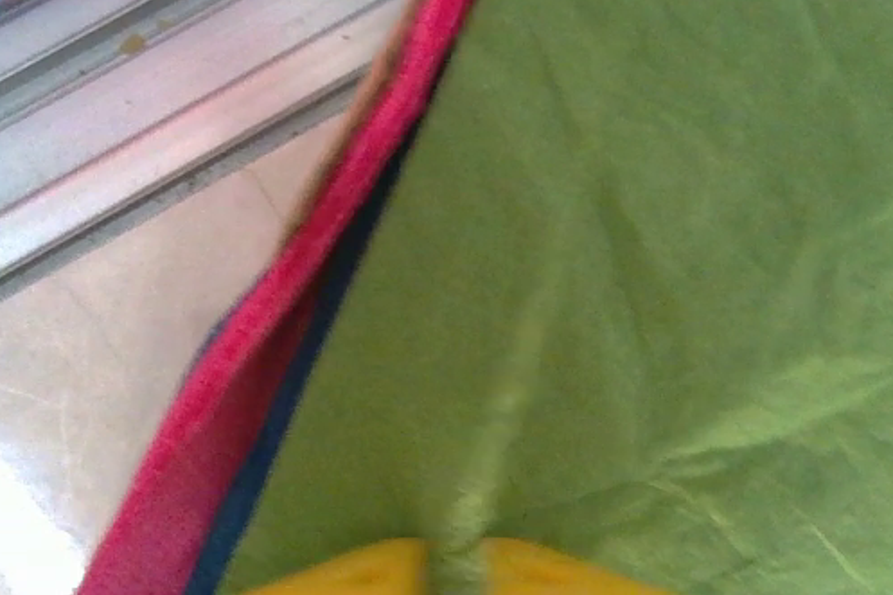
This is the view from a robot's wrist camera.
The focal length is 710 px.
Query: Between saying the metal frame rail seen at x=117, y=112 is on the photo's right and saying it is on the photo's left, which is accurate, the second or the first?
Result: the second
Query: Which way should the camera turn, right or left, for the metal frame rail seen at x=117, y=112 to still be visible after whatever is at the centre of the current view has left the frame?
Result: left
